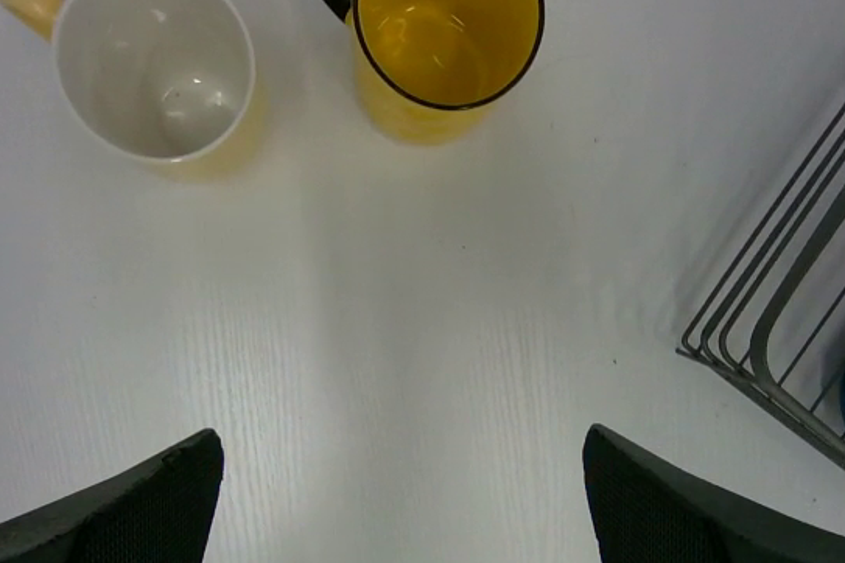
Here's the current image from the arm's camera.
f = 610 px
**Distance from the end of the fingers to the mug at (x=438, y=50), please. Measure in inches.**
11.3

